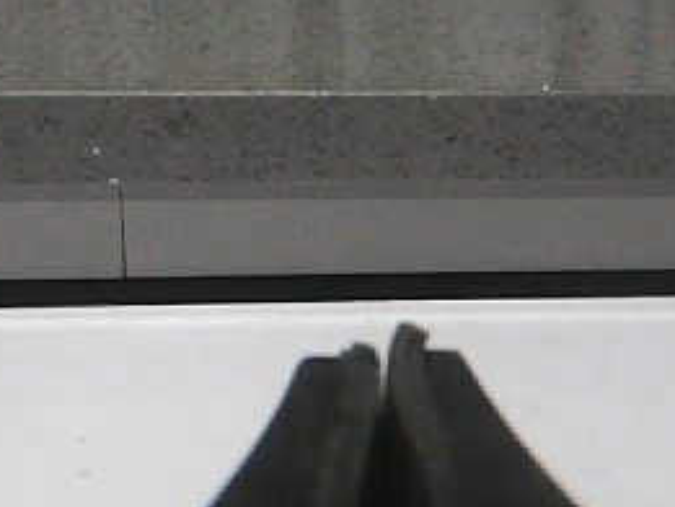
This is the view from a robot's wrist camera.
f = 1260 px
Q1. camera to point (549, 53) distance pls
In millimeters, please. A rough figure will do.
A1. Roughly 555 mm

Q2. Where along the depth axis is point (151, 81), counting from the camera, in millimeters? A rough figure will do.
A2. Roughly 513 mm

Q3. What's the distance between point (151, 81) and point (329, 303), in millimeters? A rough figure will do.
A3. Roughly 121 mm

